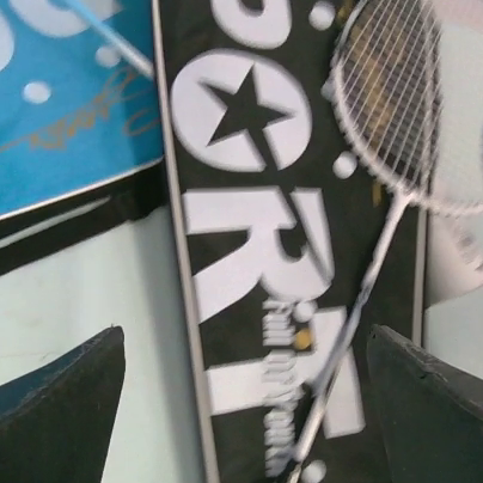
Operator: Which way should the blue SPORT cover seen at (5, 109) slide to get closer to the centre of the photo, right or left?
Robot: Right
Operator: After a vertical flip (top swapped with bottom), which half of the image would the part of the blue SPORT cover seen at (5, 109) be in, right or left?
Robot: Left
